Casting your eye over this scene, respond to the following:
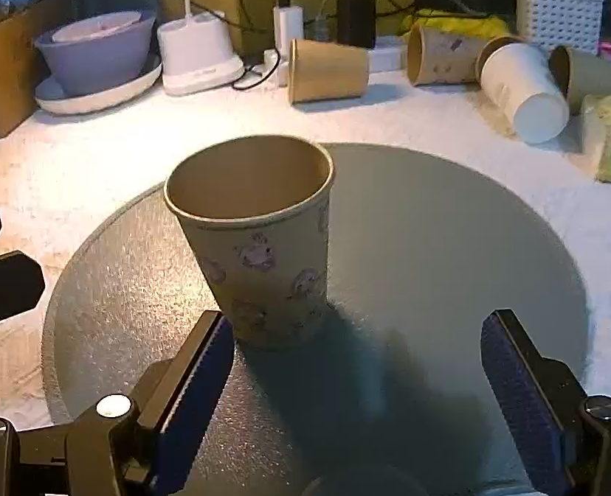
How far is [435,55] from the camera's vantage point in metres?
0.441

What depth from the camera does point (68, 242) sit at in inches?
11.99

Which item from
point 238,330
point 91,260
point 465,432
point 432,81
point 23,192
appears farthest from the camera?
point 432,81

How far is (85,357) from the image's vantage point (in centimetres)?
22.1

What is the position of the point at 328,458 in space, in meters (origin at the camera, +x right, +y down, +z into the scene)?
(0.008, 0.087, 0.173)

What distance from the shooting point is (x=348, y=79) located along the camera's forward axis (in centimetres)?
44.1

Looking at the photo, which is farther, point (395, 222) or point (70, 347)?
point (395, 222)

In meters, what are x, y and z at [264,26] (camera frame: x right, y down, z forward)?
(-0.060, -0.289, 0.546)

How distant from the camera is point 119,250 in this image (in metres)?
0.290

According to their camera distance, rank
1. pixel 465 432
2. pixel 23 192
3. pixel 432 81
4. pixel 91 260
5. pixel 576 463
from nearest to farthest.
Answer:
pixel 576 463
pixel 465 432
pixel 91 260
pixel 23 192
pixel 432 81

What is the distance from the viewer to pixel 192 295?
253 millimetres

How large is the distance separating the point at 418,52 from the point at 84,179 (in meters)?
0.379

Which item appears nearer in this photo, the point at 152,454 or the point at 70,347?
the point at 152,454

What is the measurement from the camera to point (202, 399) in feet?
0.316

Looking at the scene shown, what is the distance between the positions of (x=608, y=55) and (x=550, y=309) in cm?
39.8

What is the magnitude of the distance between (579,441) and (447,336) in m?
0.151

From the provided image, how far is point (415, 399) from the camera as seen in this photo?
0.625 ft

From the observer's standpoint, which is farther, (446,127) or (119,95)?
(119,95)

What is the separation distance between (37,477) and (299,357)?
15.4 centimetres

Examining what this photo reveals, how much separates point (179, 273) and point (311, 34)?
1.320 ft

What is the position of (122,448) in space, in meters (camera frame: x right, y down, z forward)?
(-0.034, 0.037, 0.073)

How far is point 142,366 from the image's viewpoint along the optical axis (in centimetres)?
21.5

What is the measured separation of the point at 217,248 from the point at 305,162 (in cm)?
5.9
